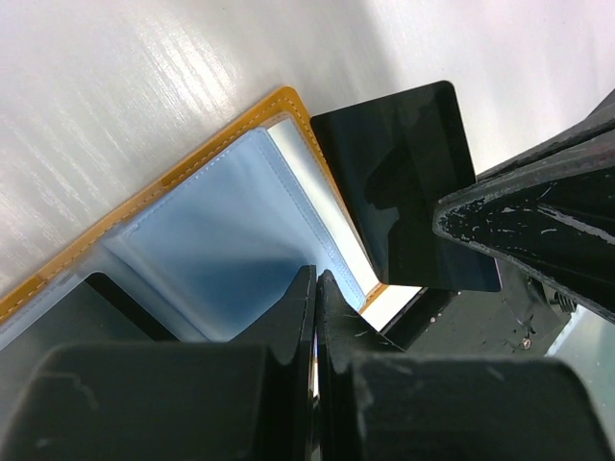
Q1. So how far away from us is point (578,181) in this picture?
A1. Approx. 0.10 metres

Q2. What's the camera's distance to point (416,130)?
A2. Approx. 0.12 metres

Q3. Camera distance of point (550,153)?
A3. Approx. 0.11 metres

Q4. What depth does the camera see point (131,269) at?
A4. Approx. 0.11 metres

